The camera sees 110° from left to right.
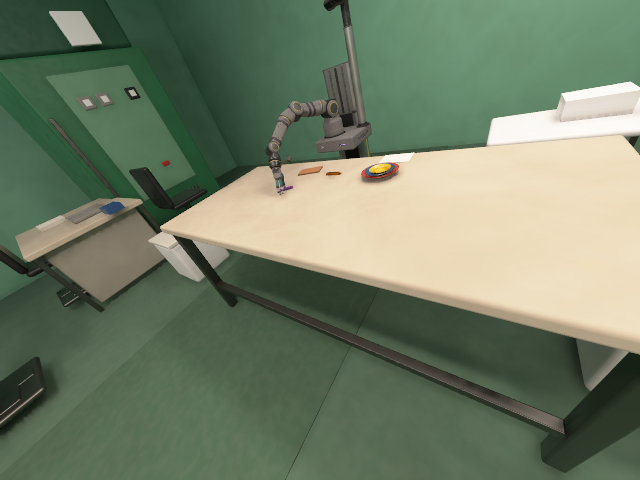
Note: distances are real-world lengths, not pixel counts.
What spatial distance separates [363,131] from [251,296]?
127.1 cm

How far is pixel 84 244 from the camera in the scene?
6.680 ft

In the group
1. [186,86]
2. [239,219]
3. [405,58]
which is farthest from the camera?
[186,86]

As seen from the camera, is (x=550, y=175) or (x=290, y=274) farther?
(x=290, y=274)

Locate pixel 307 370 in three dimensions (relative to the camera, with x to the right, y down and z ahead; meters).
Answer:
(-0.065, 0.682, 1.186)

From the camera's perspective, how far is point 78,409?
137.9cm

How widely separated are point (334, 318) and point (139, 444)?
1151 millimetres

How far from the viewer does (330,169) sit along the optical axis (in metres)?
1.299

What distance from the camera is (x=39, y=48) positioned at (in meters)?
2.152

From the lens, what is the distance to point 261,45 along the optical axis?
351.6 cm

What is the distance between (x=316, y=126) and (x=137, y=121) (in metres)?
2.484

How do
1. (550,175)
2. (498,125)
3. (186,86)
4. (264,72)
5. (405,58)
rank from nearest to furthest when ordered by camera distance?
(550,175) < (498,125) < (405,58) < (264,72) < (186,86)

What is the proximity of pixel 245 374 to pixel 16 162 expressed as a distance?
4464mm

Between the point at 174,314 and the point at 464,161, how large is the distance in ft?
7.236

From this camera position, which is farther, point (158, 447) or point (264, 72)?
point (264, 72)

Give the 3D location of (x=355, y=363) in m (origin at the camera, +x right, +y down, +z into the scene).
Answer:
(0.181, 0.629, 1.155)

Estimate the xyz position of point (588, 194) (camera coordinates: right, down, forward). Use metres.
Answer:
(0.700, -0.119, 0.591)

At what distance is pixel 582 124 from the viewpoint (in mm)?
1109

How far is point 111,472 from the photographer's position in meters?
1.061

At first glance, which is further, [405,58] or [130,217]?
[405,58]

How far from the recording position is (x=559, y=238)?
509mm

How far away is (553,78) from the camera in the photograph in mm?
2225

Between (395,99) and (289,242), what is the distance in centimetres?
312.3
